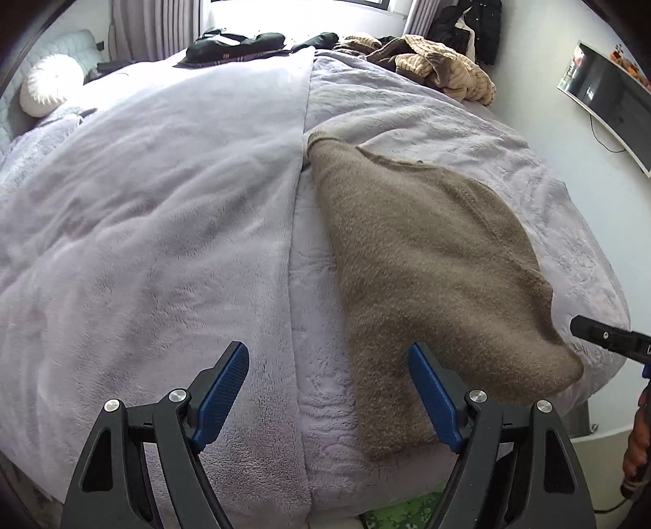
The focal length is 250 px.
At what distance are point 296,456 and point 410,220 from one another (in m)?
0.176

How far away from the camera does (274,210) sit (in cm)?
22.5

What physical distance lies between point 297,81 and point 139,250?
49.2cm

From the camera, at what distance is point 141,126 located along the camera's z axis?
0.254m

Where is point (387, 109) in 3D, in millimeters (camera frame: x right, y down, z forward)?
(112, -319, 391)

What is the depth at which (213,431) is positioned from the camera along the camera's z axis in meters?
0.068

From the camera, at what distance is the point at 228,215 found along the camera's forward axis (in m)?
0.211

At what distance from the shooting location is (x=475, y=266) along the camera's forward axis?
0.583 ft

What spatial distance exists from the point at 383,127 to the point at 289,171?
0.685 ft

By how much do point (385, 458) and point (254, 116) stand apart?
0.429m

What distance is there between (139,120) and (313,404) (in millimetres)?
464

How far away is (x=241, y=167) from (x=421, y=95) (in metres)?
0.535

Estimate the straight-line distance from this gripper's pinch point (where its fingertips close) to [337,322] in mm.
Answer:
43

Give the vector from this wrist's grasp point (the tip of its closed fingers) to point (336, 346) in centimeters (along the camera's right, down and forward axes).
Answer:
(0.6, 1.1, 3.2)

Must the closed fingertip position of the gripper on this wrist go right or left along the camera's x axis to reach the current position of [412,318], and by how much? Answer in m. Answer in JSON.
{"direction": "right", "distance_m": 0.046}

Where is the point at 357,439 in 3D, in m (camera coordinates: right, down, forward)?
(0.017, 0.095, 0.125)

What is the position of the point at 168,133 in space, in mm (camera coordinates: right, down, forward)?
(-225, -203, 256)

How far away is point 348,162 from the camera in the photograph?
0.207 meters

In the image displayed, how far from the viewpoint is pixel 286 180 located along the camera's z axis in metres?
0.248

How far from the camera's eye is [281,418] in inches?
4.96

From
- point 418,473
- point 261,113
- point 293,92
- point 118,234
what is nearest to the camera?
point 418,473

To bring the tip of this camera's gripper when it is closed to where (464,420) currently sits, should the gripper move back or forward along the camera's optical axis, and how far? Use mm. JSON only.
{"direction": "back", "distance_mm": 68}

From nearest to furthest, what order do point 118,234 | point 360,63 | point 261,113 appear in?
point 118,234, point 261,113, point 360,63

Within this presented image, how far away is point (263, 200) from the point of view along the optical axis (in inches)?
9.07

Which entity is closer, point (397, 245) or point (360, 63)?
point (397, 245)

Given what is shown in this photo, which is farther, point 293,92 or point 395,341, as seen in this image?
point 293,92

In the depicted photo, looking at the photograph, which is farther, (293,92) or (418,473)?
(293,92)
